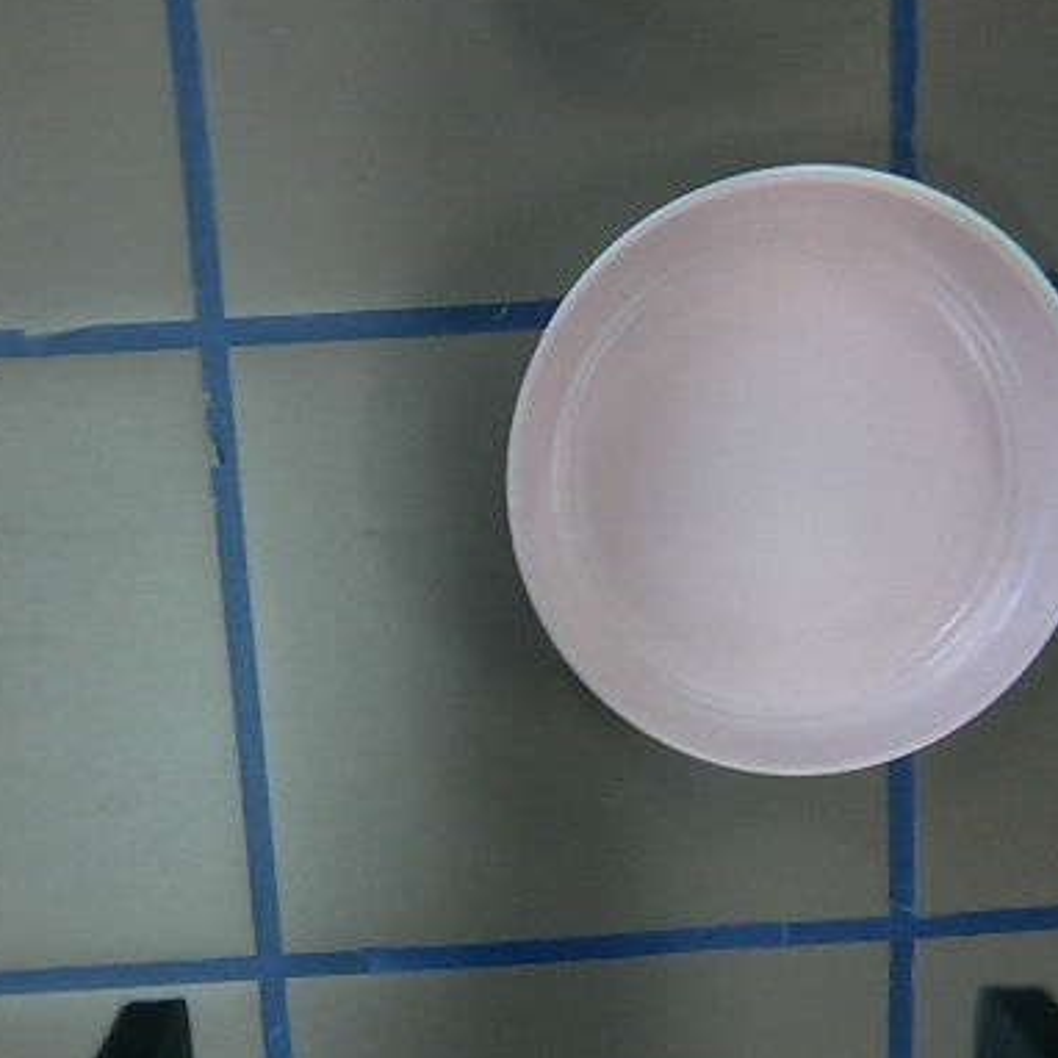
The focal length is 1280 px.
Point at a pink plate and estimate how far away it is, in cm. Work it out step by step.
Position in the image: (804, 486)
Edges: (804, 167), (804, 771)
Size in pixels = 771 - 167 = 604 px
Actual size ~ 20.6 cm
Depth = focal length * actual size / size in pixels = 1280 * 20.6 / 604 = 43.7 cm
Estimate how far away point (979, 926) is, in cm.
49.7
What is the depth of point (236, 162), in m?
0.44
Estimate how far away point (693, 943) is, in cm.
49.4
